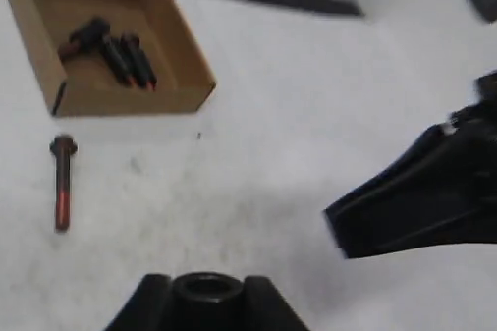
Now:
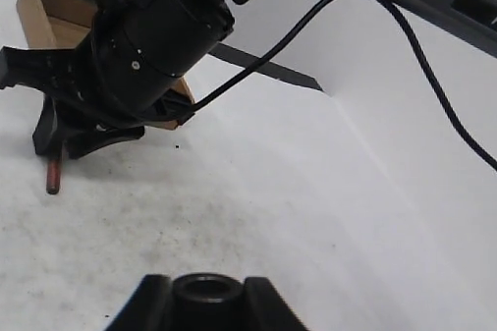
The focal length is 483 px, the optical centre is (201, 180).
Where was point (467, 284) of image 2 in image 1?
out of view
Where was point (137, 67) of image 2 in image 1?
moved
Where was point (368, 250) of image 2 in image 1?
hidden
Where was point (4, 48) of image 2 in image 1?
moved
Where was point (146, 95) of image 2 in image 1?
moved
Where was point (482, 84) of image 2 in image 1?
out of view
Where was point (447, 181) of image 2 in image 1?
out of view
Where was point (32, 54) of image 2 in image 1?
moved
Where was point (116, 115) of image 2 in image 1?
moved
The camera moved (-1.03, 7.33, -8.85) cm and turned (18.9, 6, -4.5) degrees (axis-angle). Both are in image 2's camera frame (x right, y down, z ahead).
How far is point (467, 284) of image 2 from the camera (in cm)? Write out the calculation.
Same point in image 1: out of view, so can't triangulate
Depth ≈ 72.7 cm
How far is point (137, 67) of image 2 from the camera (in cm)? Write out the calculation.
Same point in image 1: it moved, so can't triangulate
Depth ≈ 31.3 cm
